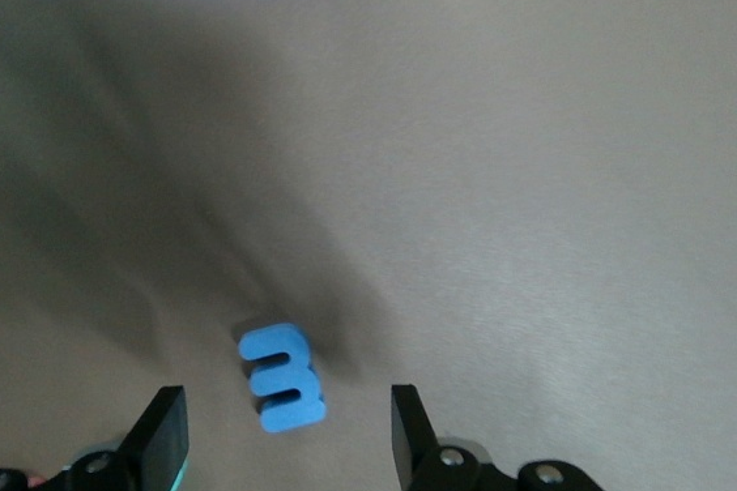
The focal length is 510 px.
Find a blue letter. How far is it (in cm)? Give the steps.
Pixel: (284, 378)
Edges: (267, 326), (298, 428)
Span in the image = √((298 − 267)² + (428 − 326)²) = 107 px
True span ≈ 3.9 cm
Depth = focal length × true span / span in the image = 510 × 3.9 / 107 = 18.6 cm
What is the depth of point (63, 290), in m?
0.188
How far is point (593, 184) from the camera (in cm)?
18.4
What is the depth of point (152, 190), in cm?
18.5
